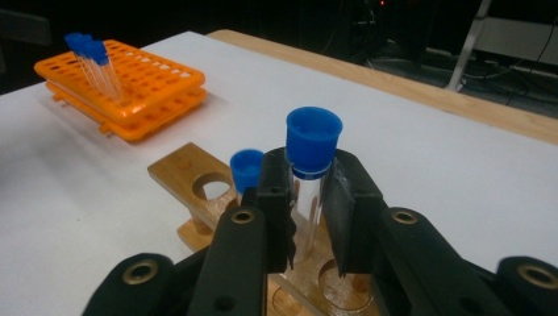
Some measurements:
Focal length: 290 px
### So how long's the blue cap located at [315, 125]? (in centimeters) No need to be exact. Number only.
2

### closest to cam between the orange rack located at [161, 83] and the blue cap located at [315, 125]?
blue cap

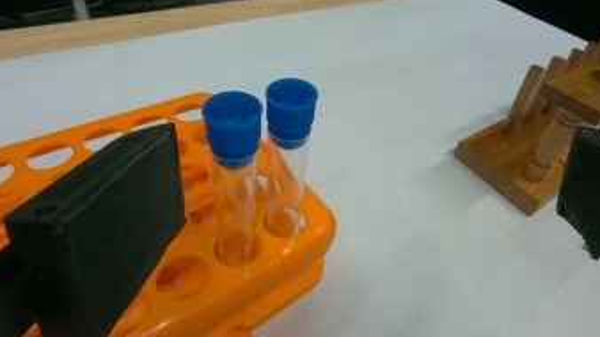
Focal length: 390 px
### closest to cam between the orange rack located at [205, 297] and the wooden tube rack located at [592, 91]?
orange rack

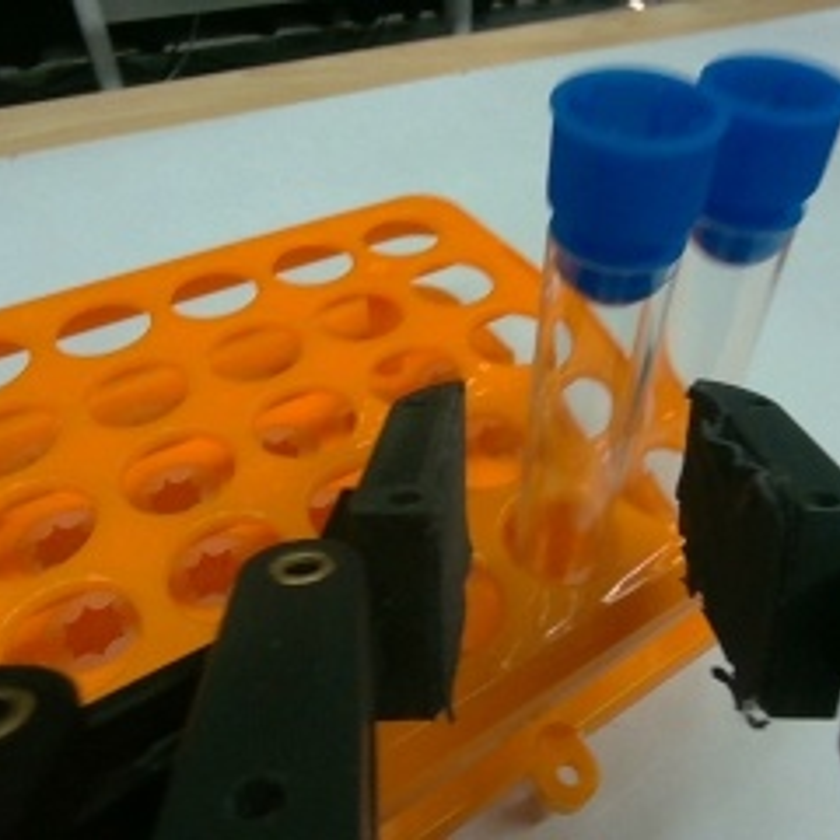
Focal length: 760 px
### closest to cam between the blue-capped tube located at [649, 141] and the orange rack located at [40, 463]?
blue-capped tube

